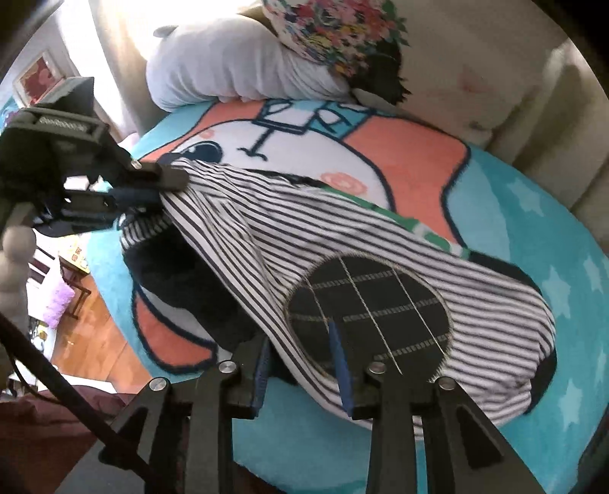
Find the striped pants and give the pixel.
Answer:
[244,232]

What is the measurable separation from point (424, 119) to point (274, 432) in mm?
342

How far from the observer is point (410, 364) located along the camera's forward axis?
0.119 metres

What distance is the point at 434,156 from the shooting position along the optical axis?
201 mm

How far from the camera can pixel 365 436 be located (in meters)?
0.120

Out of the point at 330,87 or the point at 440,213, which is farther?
the point at 330,87

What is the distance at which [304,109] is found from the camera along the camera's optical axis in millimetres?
272

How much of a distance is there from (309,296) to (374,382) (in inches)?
3.24

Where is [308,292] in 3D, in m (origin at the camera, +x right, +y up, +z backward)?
(0.005, -0.021, -0.151)

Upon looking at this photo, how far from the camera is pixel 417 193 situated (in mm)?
187

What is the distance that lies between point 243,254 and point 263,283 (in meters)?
0.023

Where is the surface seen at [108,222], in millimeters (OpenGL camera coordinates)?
(-157, 31, -141)

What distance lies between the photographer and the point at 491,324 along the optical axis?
4.54 inches

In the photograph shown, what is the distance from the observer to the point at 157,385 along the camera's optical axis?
0.201 ft

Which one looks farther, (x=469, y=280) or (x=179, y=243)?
(x=179, y=243)

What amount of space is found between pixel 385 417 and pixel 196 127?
0.426 meters

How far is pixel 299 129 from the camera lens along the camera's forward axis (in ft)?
0.832

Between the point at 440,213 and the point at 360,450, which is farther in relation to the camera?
the point at 440,213
